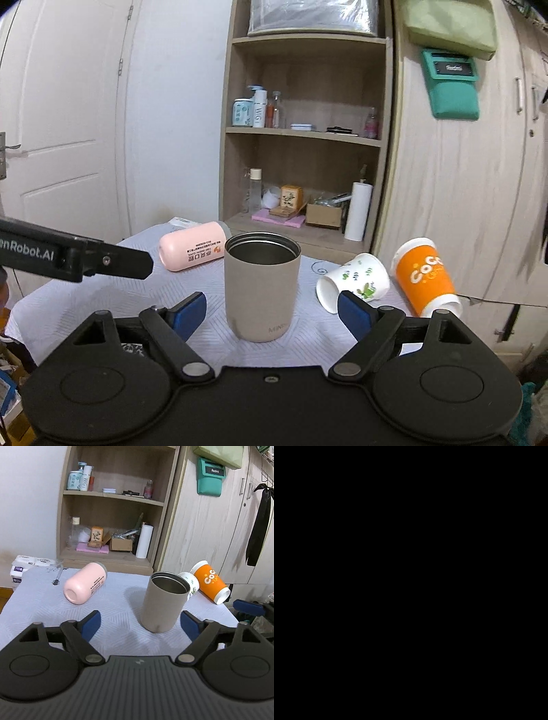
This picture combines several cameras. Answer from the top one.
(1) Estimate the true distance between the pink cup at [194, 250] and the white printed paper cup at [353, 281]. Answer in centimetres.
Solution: 23.1cm
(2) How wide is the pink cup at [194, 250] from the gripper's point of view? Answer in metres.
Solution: 0.063m
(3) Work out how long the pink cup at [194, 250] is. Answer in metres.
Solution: 0.122m
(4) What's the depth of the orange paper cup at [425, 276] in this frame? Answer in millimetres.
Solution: 302mm
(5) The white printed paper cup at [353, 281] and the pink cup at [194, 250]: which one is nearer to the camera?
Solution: The white printed paper cup
